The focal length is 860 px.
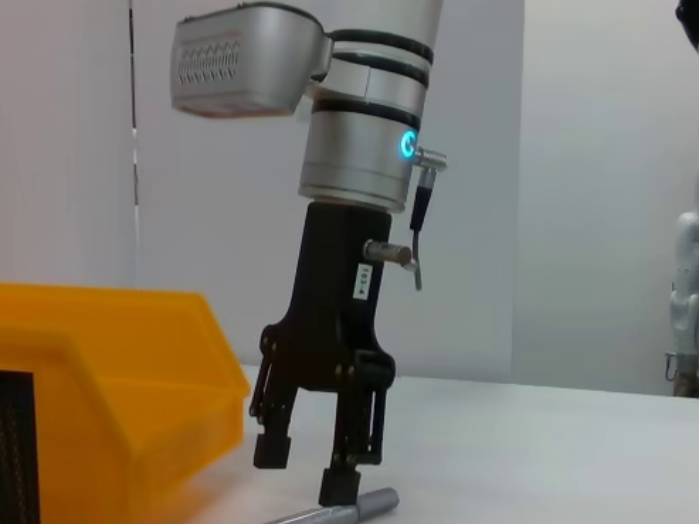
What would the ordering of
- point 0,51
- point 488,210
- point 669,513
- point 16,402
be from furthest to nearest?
point 488,210
point 0,51
point 669,513
point 16,402

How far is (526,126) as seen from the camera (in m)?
2.455

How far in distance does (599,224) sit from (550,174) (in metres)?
0.193

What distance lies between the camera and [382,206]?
0.392 meters

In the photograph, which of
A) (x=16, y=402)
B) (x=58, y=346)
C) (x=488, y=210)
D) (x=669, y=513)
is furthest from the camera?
(x=488, y=210)

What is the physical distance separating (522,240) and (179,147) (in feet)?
5.675

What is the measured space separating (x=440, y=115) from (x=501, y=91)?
60mm

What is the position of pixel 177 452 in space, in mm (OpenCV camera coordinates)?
(-93, 104, 465)

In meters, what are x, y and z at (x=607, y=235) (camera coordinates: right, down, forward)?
(0.720, -0.073, 2.453)

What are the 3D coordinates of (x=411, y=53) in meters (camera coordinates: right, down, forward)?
(0.027, -0.092, 0.385)

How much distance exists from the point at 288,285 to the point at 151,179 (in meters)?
0.187

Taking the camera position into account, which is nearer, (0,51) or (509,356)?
(0,51)

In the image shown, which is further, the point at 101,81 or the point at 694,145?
the point at 694,145

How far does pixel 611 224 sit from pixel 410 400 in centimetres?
183.7

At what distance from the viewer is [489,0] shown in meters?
0.820

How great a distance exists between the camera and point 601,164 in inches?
95.84

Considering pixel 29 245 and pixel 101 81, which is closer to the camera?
pixel 29 245

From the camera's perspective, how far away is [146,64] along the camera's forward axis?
0.901 metres

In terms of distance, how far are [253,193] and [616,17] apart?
180.8 centimetres

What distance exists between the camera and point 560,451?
620mm

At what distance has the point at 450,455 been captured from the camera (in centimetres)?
60.8

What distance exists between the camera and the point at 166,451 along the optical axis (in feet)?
1.486

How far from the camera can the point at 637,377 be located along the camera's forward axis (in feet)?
8.161
